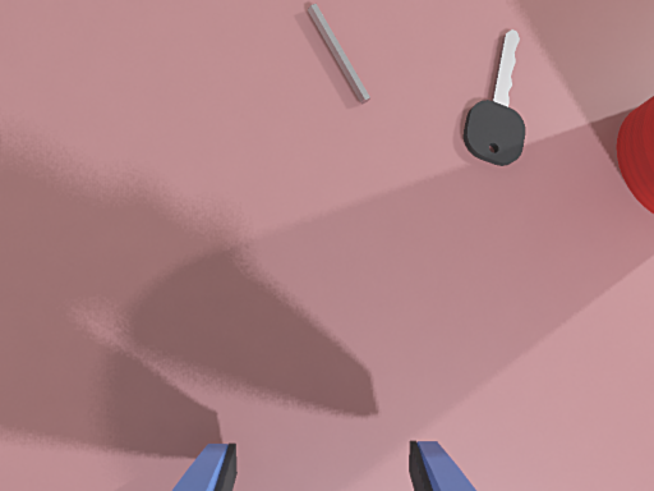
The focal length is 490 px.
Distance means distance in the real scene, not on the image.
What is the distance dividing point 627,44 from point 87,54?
21.3 cm

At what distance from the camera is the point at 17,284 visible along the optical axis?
0.14 meters

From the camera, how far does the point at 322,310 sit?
0.16 m

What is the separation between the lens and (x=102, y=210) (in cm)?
14.8

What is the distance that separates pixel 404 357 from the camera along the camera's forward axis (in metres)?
0.16

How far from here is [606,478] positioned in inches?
6.63

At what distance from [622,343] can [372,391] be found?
9.8 cm

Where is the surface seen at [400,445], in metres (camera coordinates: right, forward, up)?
(0.023, 0.155, -0.063)

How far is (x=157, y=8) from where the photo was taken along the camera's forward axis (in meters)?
0.17

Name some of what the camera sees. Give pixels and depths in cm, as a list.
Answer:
- key (497,115): 18.4 cm

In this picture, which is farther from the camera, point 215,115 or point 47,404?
point 215,115

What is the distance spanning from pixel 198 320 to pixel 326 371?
42 mm

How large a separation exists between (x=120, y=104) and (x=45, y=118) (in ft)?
0.07

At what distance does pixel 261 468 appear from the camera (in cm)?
14.4

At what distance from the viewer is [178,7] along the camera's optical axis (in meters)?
0.17

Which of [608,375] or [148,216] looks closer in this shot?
[148,216]

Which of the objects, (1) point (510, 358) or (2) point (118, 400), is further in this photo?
(1) point (510, 358)

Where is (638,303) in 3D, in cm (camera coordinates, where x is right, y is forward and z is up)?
(11.7, 18.5, -2.2)
